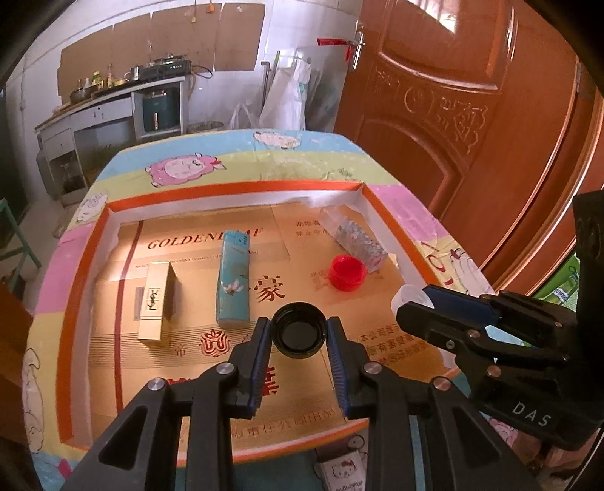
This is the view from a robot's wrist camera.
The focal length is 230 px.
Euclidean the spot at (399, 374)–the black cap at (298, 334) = 9.1 centimetres
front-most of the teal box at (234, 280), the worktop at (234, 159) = The teal box
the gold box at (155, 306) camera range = 13.0 centimetres
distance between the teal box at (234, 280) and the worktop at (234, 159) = 24.9 centimetres
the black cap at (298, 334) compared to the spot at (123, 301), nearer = The black cap at (298, 334)
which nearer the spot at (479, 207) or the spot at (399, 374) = The spot at (399, 374)
